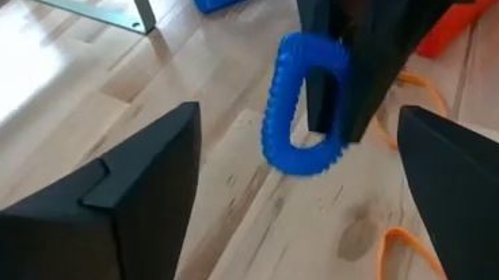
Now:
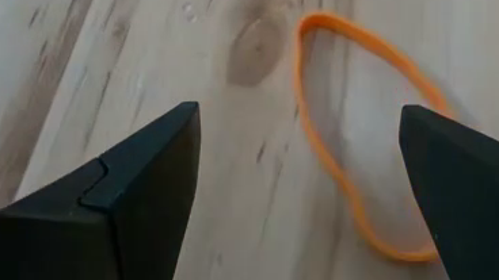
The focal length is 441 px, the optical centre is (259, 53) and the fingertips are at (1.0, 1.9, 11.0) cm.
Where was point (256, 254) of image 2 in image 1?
out of view
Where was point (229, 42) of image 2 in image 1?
[342, 229]
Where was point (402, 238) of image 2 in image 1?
out of view
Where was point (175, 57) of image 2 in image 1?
[308, 230]
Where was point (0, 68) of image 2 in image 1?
[205, 206]
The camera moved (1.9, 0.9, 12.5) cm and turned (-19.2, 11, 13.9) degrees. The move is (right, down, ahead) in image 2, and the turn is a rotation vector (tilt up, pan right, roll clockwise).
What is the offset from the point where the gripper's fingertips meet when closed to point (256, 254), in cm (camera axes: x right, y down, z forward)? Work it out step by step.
Match in image 1: out of view, so can't triangulate
Depth by eye: about 11.7 cm
Right of the camera = (x - centre x) * depth / focal length = (256 - 259) * 11.7 / 441 = -0.1 cm
Down from the camera = (y - centre y) * depth / focal length = (254 - 53) * 11.7 / 441 = 5.3 cm
Offset = (right, down, depth) - fingertips = (-0.1, 5.3, 11.7) - (1.0, 1.9, 11.0) = (-1.1, 3.4, 0.7) cm
Would the fingertips close on that exact spot? no
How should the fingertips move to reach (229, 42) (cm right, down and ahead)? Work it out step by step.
Match in image 1: (342, 229)
Lens distortion: small
Without the rotation = (342, 229) rotated by (19.2, -11, -13.9) degrees = (273, 59)
Disparity in x = 273 - 229 = 44 px
Pixels from centre = 273 - 259 = 14 px
Depth = (focal length * move right - pixels from centre * move ahead) / disparity = (441 * 1.9 - 14 * 12.5) / 44 = (837.9 - 175) / 44 = 662.9 / 44 = 15.1 cm
Right of the camera = (x - centre x) * depth / focal length = (229 - 259) * 15.1 / 441 = -1.0 cm
Down from the camera = (y - centre y) * depth / focal length = (42 - 53) * 15.1 / 441 = -0.4 cm
Offset = (right, down, depth) - fingertips = (-1.0, -0.4, 15.1) - (1.0, 1.9, 11.0) = (-2.0, -2.3, 4.1) cm
Would the fingertips close on that exact spot? no
